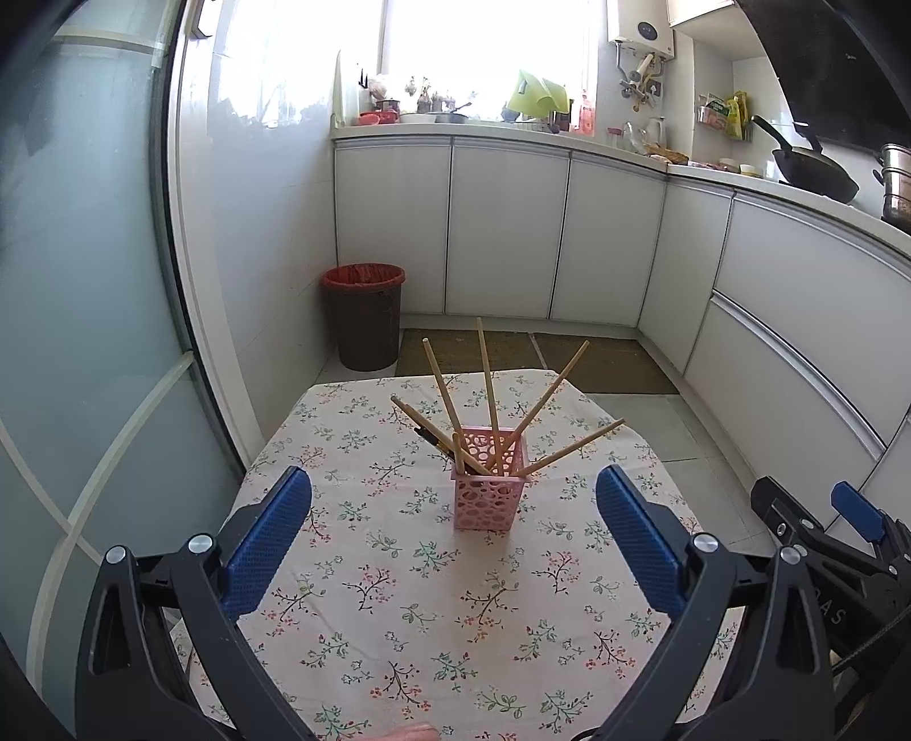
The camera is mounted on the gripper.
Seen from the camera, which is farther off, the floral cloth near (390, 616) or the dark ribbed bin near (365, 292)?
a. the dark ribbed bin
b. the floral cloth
a. the dark ribbed bin
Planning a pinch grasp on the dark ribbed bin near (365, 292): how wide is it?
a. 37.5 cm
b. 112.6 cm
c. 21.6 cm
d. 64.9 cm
c. 21.6 cm
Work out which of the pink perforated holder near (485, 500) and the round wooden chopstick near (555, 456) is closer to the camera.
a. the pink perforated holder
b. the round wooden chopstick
b. the round wooden chopstick
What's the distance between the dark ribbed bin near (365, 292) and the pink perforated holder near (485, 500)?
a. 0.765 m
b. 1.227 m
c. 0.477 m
a. 0.765 m
